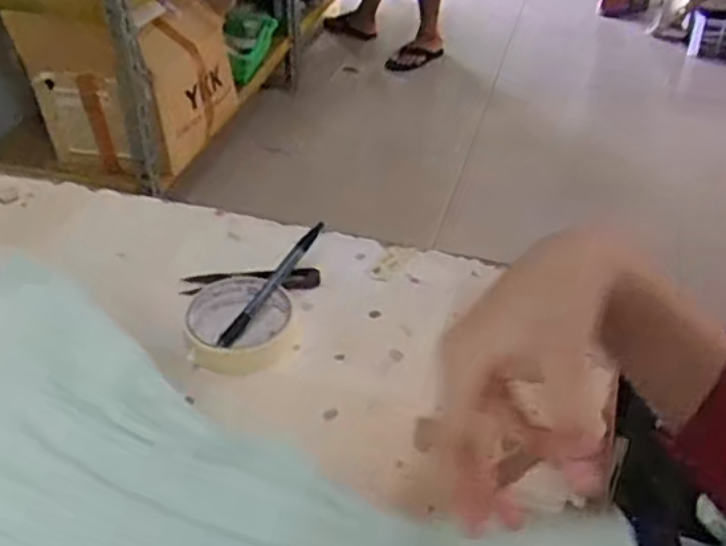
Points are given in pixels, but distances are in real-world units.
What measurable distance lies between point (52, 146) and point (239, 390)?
1.460m

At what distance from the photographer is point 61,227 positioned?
0.733 meters

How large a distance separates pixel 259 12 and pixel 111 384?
2.048 meters

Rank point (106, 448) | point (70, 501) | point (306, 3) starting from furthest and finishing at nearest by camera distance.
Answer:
point (306, 3)
point (106, 448)
point (70, 501)

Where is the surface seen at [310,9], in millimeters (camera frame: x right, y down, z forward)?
(-182, -913, 2636)

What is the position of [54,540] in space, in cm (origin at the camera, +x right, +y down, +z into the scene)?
(-15.8, 13.7, 39.0)

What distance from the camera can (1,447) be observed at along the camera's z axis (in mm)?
422

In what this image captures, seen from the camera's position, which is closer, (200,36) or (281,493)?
(281,493)

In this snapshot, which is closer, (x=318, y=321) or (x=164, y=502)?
(x=164, y=502)

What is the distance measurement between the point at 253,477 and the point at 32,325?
18.2cm

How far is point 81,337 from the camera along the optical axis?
51.7 centimetres

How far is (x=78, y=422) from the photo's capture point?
46.4 centimetres

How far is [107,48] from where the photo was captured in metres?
1.595

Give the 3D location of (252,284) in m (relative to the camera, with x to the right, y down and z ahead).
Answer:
(-0.091, 0.009, 0.624)

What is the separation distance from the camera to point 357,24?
9.030ft

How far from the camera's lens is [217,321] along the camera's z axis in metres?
0.618

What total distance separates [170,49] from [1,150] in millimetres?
477

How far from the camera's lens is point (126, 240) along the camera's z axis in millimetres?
710

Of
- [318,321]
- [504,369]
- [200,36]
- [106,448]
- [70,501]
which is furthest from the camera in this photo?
[200,36]

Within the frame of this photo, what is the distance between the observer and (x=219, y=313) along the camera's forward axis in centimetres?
62.0

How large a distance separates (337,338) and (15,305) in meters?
0.233

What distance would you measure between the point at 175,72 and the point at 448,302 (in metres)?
1.323

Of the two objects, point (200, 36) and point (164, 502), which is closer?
point (164, 502)
